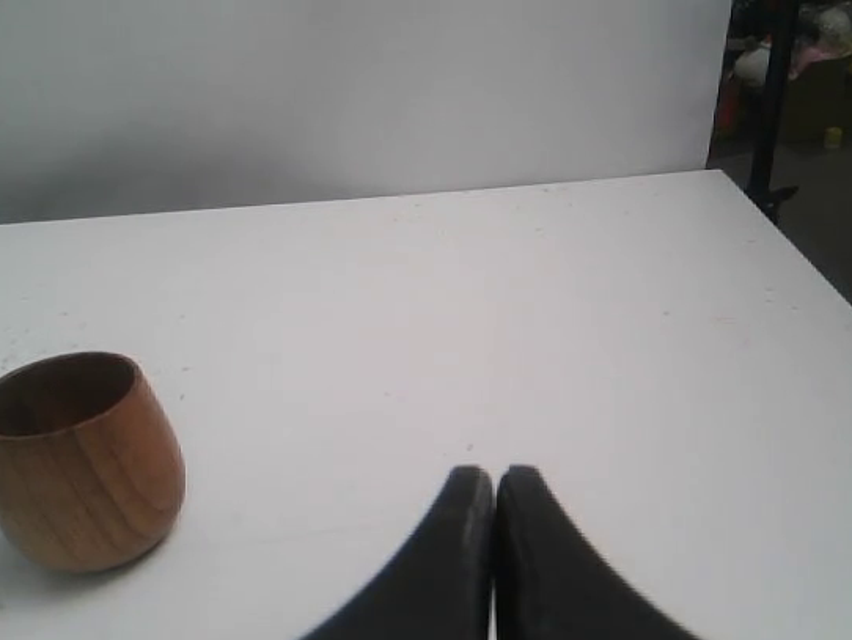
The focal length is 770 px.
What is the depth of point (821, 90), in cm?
303.1
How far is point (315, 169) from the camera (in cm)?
70.3
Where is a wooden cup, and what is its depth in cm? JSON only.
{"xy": [80, 452], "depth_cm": 31.3}
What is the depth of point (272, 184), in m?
0.709
